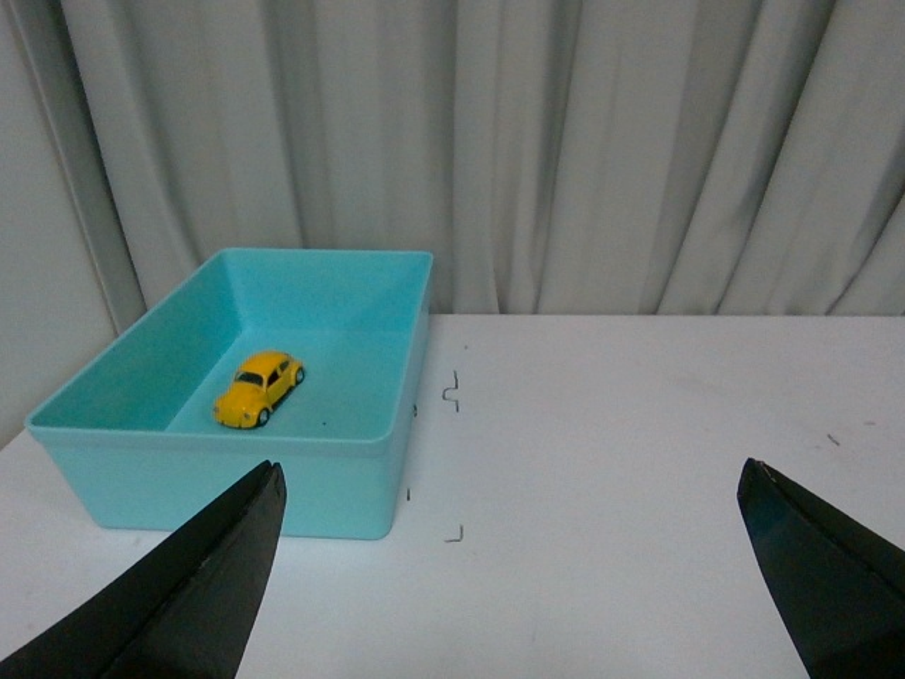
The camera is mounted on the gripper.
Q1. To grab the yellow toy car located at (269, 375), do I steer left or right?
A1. left

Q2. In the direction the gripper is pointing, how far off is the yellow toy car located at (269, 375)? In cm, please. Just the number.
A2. 35.2

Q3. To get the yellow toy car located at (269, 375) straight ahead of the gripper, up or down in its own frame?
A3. down

